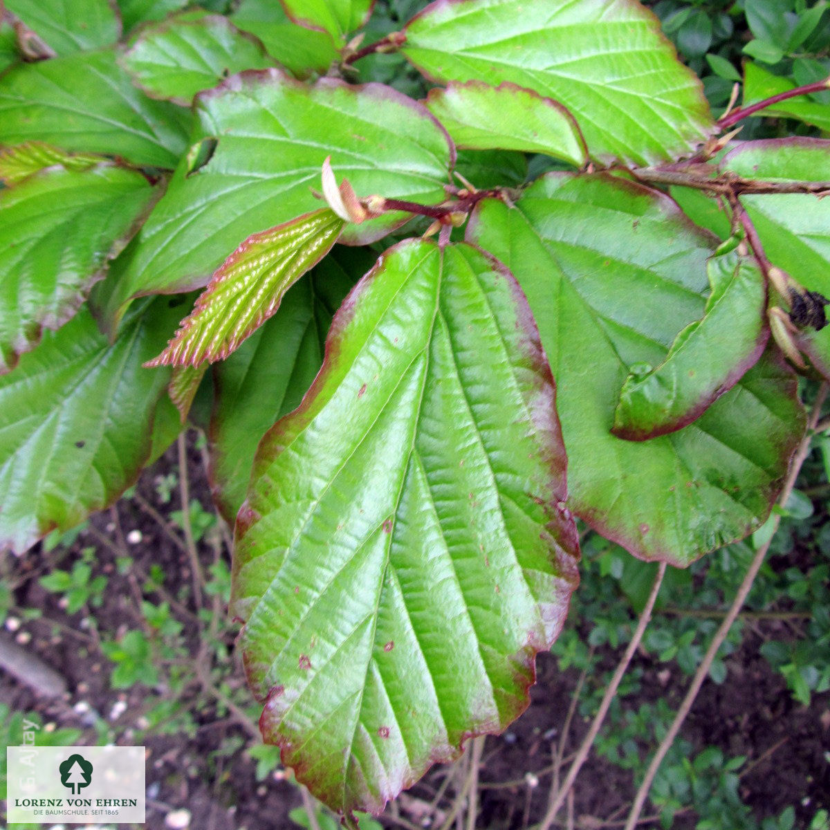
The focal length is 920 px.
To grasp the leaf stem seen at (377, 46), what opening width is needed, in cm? 0.3
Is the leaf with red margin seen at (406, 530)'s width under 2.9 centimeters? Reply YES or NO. NO
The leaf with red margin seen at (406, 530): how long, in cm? 10.9
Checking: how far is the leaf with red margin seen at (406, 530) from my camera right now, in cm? 17.6
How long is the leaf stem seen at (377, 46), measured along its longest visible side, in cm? 1.5
